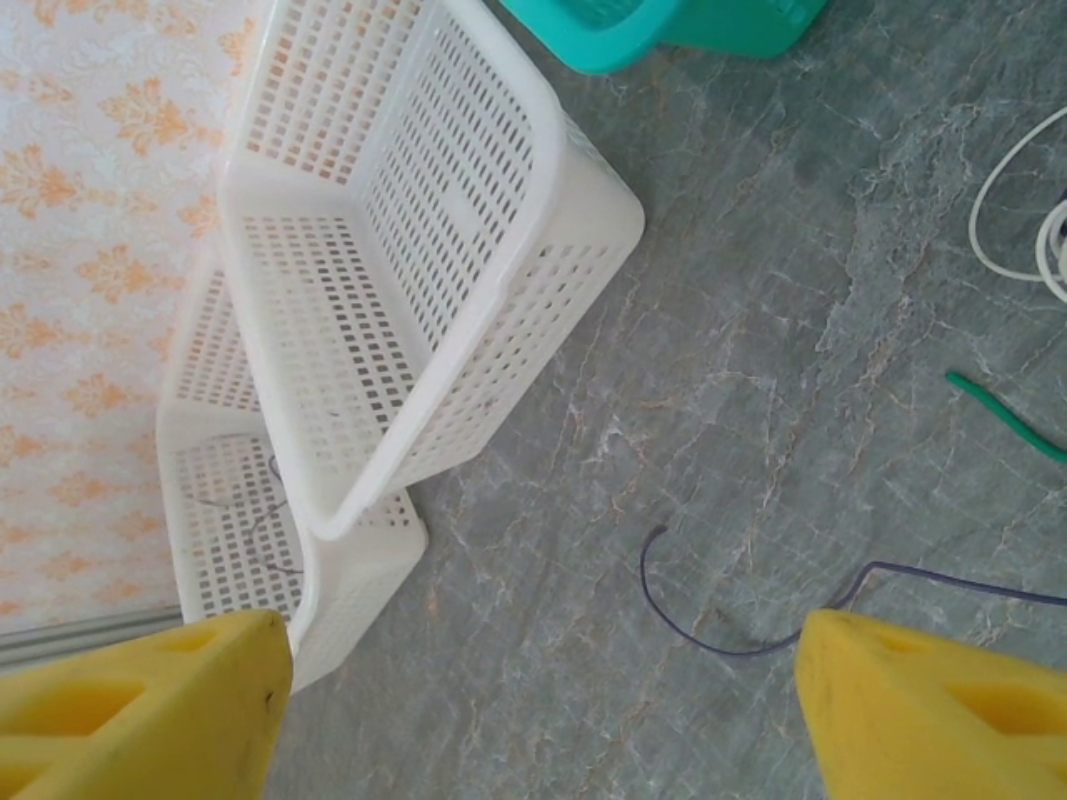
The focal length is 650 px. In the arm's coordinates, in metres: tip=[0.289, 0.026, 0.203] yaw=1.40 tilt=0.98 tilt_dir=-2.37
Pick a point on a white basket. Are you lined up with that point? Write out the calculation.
White basket: at (427, 225)
Spot straight below the gripper: (979, 520)
Error right in the picture ≈ -0.325 m
Error up in the picture ≈ 0.175 m
Picture right, in the arm's axes = (cos(yaw), sin(yaw)) = (cos(1.40), sin(1.40)) = (0.170, 0.985)
Picture up, in the arm's axes = (-sin(yaw), cos(yaw)) = (-0.985, 0.170)
Move = error right · picture right + error up · picture up = -0.325 · (0.170, 0.985) + 0.175 · (-0.985, 0.170) = (-0.228, -0.290) m
Goal = tip + move = (0.289, 0.026) + (-0.228, -0.290) = (0.061, -0.264) m
Distance to move = √((-0.228)² + (-0.290)²) = 0.369 m
Lined up (within 0.02 m)? 0.369 ≥ 0.02, so no
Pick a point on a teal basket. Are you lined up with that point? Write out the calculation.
Teal basket: at (594, 34)
Spot straight below the gripper: (979, 520)
Error right in the picture ≈ -0.068 m
Error up in the picture ≈ 0.156 m
Picture right, in the arm's axes = (cos(yaw), sin(yaw)) = (cos(1.40), sin(1.40)) = (0.170, 0.985)
Picture up, in the arm's axes = (-sin(yaw), cos(yaw)) = (-0.985, 0.170)
Move = error right · picture right + error up · picture up = -0.068 · (0.170, 0.985) + 0.156 · (-0.985, 0.170) = (-0.165, -0.040) m
Goal = tip + move = (0.289, 0.026) + (-0.165, -0.040) = (0.124, -0.014) m
Distance to move = √((-0.165)² + (-0.040)²) = 0.170 m
Lined up (within 0.02 m)? 0.170 ≥ 0.02, so no
